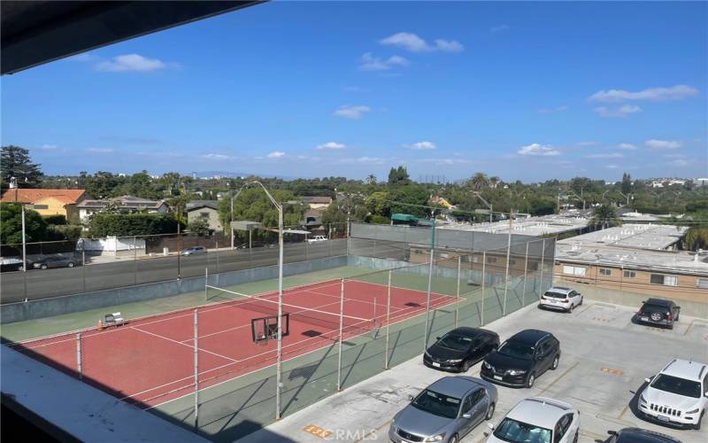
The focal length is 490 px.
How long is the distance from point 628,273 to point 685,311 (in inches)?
175

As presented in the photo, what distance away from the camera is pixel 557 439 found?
34.4 ft

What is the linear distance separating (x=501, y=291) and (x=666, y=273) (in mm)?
11025

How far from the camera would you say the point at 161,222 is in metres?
58.2

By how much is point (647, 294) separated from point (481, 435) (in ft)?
72.4

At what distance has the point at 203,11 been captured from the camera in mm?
1740

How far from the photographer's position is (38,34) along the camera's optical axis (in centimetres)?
201

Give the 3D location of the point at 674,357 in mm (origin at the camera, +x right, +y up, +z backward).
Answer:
(12569, -5322, -19203)

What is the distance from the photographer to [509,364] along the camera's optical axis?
51.0ft

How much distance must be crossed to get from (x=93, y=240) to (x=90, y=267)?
16734 millimetres

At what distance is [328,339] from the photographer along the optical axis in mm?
22406

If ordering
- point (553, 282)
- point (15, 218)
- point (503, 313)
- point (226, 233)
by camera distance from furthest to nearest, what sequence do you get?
1. point (226, 233)
2. point (15, 218)
3. point (553, 282)
4. point (503, 313)

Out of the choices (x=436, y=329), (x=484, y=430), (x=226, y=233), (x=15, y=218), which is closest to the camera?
(x=484, y=430)

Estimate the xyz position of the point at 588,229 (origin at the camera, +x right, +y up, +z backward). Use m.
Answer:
(28.76, -1.03, -60.22)

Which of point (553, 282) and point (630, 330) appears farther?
point (553, 282)

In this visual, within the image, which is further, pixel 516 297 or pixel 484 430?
pixel 516 297

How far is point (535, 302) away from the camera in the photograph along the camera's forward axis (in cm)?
2892

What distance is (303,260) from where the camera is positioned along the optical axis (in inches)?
1642

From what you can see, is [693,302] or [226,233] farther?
[226,233]

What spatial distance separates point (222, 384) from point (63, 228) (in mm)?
44076

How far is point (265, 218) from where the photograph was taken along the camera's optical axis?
177 feet

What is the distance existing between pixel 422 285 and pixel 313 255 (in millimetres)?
10848

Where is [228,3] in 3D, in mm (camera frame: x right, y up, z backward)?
(-430, 746, -1684)
